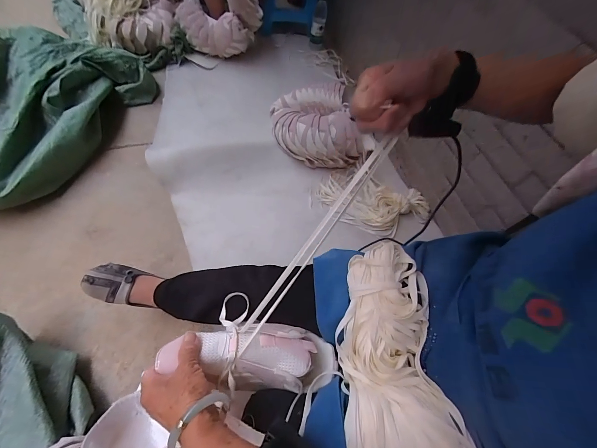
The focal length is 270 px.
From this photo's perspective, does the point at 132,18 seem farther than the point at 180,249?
Yes

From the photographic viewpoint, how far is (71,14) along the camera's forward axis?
60.65 inches

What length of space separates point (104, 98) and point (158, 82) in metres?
0.277

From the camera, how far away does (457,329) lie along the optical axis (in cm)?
34.0

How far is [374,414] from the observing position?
12.95 inches

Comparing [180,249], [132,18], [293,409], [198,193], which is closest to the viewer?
[293,409]

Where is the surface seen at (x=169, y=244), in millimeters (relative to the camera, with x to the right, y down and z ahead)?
(-392, 63, 824)

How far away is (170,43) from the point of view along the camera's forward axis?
125.1cm

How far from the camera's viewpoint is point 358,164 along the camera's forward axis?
986mm

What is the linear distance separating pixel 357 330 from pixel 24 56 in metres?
1.434

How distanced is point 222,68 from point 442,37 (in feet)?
2.998

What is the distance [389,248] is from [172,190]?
73.5cm

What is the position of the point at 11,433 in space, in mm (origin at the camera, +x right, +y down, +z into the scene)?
(-529, 385, 502)

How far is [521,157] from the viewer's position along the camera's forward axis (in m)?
0.599

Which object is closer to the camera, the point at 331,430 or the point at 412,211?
the point at 331,430

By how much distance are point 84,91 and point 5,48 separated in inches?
10.53

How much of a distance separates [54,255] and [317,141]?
872mm

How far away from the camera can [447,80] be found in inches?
12.97

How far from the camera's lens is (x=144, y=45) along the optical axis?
4.107ft

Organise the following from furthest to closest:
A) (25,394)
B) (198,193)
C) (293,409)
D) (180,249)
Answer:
(198,193), (180,249), (25,394), (293,409)

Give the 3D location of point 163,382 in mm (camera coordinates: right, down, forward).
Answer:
(-149, 174, 300)

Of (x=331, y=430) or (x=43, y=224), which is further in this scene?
(x=43, y=224)

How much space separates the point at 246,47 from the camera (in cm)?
129.4
